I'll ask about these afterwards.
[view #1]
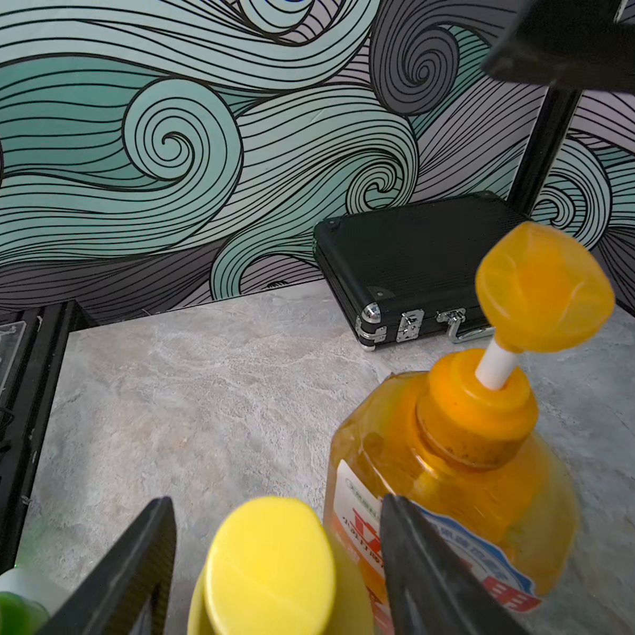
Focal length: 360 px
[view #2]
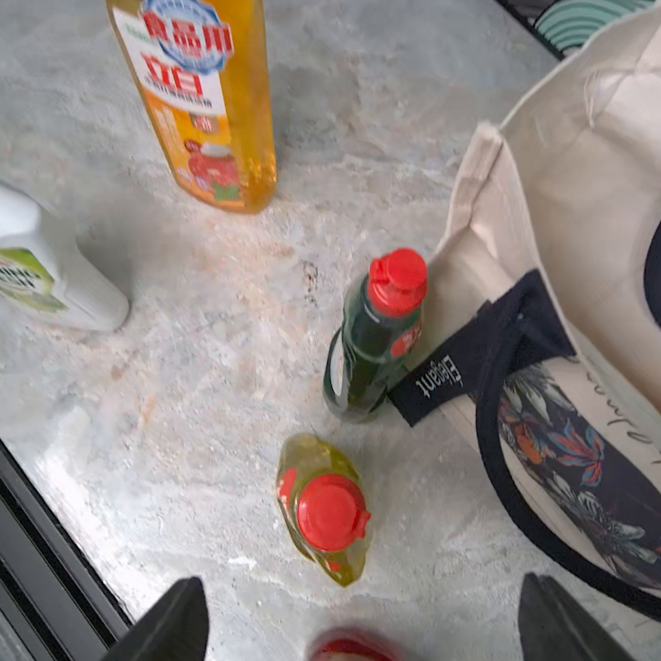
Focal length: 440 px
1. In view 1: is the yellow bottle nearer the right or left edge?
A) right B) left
A
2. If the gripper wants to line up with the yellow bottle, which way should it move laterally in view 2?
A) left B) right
A
